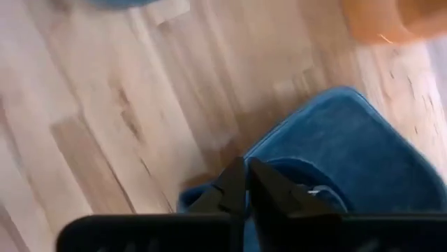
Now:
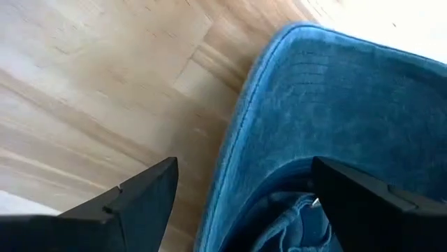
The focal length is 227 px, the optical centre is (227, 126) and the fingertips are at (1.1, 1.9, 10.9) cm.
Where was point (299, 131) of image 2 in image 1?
[322, 149]
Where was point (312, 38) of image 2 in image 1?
[360, 103]
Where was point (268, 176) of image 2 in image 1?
[292, 158]
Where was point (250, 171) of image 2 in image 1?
[282, 145]
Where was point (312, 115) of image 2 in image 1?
[334, 146]
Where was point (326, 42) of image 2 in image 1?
[367, 112]
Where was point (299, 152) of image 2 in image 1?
[315, 161]
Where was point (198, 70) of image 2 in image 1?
[290, 83]
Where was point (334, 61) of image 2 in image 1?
[366, 125]
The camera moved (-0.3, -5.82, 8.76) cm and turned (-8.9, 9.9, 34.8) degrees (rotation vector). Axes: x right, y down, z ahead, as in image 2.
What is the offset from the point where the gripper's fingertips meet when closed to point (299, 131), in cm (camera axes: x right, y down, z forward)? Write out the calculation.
In image 1: (322, 149)
Lens distortion: small
With the camera's turn undone = (322, 149) rotated by (8.9, -9.9, -34.8) degrees = (268, 71)
Parallax in y = 71 - 131 = -60 px
Pixels from centre = 71 - 126 = -55 px
Depth = (focal length * move down - pixels from centre * move ahead) / parallax = (227 * (-5.82) - (-55) * 8.76) / (-60) = (-1321.14 - (-481.8)) / (-60) = -839.34 / (-60) = 14.0 cm
Right of the camera = (x - centre x) * depth / focal length = (299 - 227) * 14.0 / 227 = 4.4 cm
Down from the camera = (y - centre y) * depth / focal length = (131 - 126) * 14.0 / 227 = 0.3 cm
From the fingertips = (right, down, depth) - fingertips = (4.4, 0.3, 14.0) - (1.1, 1.9, 10.9) = (3.3, -1.6, 3.1) cm
Between the fingers? no
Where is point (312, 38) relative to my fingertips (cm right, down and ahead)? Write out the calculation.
In image 1: (360, 103)
Lens distortion: small
With the camera's turn undone = (360, 103) rotated by (8.9, -9.9, -34.8) degrees = (274, 12)
Parallax in x = 274 - 312 = -38 px
Pixels from centre = 274 - 227 = 47 px
Depth = (focal length * move right - pixels from centre * move ahead) / parallax = (227 * (-0.3) - 47 * 8.76) / (-38) = (-68.1 - 411.72) / (-38) = -479.82 / (-38) = 12.6 cm
Right of the camera = (x - centre x) * depth / focal length = (312 - 227) * 12.6 / 227 = 4.7 cm
Down from the camera = (y - centre y) * depth / focal length = (38 - 126) * 12.6 / 227 = -4.9 cm
From the fingertips = (right, down, depth) - fingertips = (4.7, -4.9, 12.6) - (1.1, 1.9, 10.9) = (3.6, -6.8, 1.7) cm
Between the fingers? no
